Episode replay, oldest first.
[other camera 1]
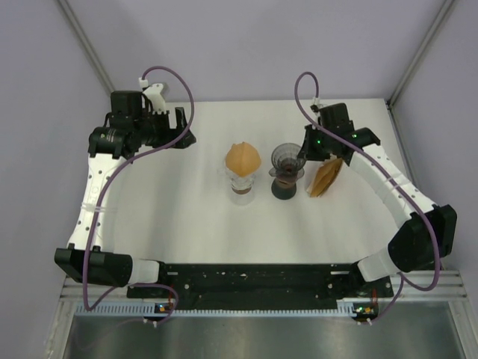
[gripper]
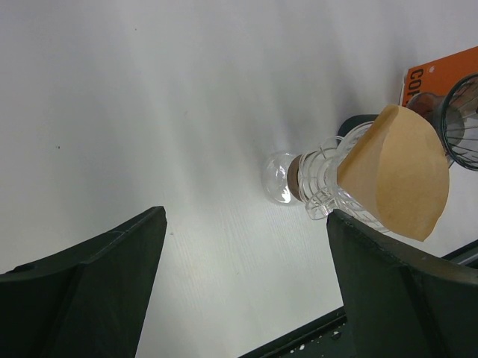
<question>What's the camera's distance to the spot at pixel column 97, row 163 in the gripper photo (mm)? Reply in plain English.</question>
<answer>Its depth is about 397 mm.</answer>
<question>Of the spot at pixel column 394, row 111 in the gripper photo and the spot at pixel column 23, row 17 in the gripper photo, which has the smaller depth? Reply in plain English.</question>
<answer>The spot at pixel column 394, row 111 in the gripper photo is nearer the lens.</answer>
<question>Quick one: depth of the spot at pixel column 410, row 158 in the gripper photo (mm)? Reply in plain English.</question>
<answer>It's roughly 243 mm from the lens.</answer>
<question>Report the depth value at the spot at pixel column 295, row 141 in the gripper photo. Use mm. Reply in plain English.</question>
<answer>Depth: 478 mm.</answer>
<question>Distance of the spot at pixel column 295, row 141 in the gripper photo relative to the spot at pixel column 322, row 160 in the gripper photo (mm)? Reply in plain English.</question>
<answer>It's about 170 mm.</answer>
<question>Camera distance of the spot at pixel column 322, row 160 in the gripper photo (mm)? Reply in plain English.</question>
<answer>313 mm or so.</answer>
